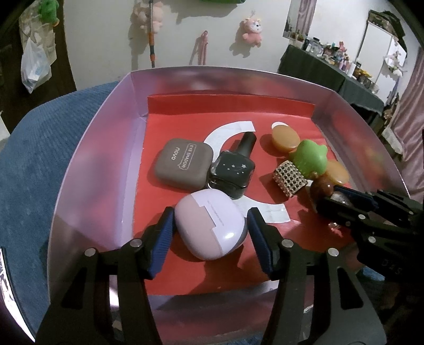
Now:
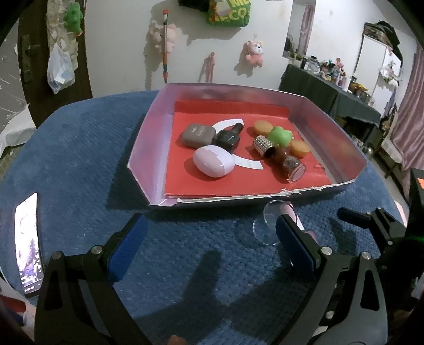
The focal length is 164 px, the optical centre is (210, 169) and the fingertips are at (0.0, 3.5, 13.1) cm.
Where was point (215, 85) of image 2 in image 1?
[212, 69]
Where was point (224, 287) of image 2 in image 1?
out of view
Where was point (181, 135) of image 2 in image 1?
[157, 162]
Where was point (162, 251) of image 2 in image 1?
out of view
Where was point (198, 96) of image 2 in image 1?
[185, 86]
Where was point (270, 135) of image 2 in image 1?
[298, 156]
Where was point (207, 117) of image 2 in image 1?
[200, 119]
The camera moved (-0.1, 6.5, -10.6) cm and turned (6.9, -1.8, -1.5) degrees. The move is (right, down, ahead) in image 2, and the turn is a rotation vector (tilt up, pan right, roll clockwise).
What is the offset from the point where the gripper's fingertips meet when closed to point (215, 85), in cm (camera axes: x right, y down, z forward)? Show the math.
Same point in image 1: (212, 69)
Lens distortion: too large to triangulate
Depth ≈ 28.6 cm
Right of the camera ≈ 0.9 cm
Down from the camera ≈ -16.1 cm
Offset = (right, down, depth) - fingertips = (0.9, -16.1, 28.6) - (0.0, 3.5, 13.1) = (0.9, -19.6, 15.5) cm
Is that point where the fingertips would close? no
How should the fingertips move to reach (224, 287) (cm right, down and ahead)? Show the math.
Same point in image 1: out of view, so can't triangulate
Depth ≈ 12.2 cm
Right of the camera ≈ 1.2 cm
Down from the camera ≈ 10.9 cm
Offset = (right, down, depth) - fingertips = (1.2, 10.9, 12.2) - (0.0, 3.5, 13.1) = (1.2, 7.4, -0.9) cm
Is that point where the fingertips would close? no
